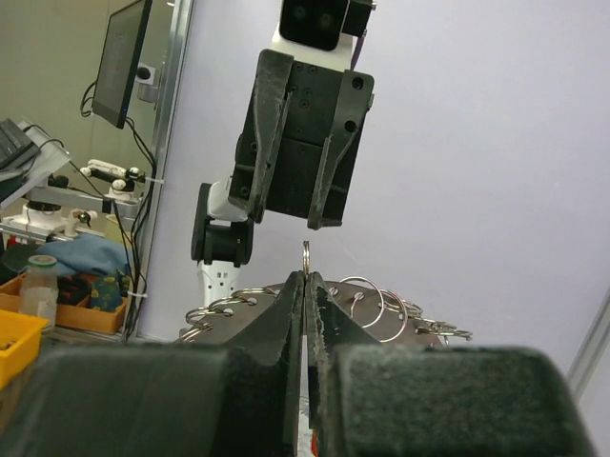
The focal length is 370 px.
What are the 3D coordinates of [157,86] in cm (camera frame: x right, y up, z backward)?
(-29.3, 28.6, -72.1)

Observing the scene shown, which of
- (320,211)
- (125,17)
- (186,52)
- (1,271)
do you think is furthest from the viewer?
(1,271)

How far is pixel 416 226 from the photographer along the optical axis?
2.605 ft

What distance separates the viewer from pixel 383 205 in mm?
786

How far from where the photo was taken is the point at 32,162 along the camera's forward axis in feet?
1.983

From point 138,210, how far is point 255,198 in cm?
68.0

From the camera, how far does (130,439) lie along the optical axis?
1.16 inches

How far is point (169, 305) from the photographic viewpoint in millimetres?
850

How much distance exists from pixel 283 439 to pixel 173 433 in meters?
0.041

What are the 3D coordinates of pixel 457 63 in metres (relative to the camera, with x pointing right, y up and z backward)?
(0.288, 0.329, -0.717)

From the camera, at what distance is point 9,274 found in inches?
51.59

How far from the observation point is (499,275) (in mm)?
813

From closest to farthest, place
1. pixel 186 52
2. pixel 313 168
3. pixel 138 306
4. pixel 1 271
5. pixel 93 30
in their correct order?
pixel 313 168, pixel 186 52, pixel 138 306, pixel 1 271, pixel 93 30

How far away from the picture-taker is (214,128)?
29.66 inches

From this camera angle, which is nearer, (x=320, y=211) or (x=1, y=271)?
(x=320, y=211)

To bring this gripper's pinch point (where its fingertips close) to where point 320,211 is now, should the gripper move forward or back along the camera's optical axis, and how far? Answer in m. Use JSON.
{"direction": "forward", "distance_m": 0.040}

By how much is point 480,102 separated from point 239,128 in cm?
48.2

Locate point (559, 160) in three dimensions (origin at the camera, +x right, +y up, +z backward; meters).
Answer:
(0.510, 0.148, -0.751)

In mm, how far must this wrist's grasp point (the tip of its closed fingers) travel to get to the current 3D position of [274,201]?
114

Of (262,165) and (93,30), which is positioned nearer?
(262,165)

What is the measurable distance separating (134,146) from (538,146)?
217.6 centimetres

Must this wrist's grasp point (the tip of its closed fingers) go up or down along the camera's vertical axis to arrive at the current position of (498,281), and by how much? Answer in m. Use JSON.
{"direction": "down", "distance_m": 0.088}

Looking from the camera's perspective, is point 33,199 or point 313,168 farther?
point 33,199

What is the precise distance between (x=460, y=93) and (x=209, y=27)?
506 millimetres

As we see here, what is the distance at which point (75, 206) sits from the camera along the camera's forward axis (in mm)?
756

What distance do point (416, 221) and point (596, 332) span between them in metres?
0.480

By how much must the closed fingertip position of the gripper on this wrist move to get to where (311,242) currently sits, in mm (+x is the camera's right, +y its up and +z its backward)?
(7, -2, -661)
